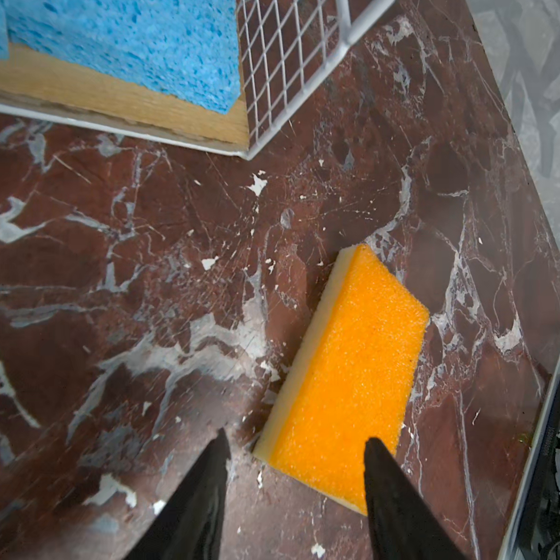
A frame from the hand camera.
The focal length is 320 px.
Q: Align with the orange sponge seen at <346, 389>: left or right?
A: right
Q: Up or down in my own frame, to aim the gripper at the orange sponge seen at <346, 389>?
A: down
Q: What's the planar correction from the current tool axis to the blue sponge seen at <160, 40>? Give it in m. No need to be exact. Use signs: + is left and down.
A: 0.05, -0.11
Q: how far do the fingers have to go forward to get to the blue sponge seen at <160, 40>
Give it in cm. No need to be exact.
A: 8
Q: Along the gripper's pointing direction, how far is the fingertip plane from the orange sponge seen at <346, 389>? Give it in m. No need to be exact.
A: 0.06
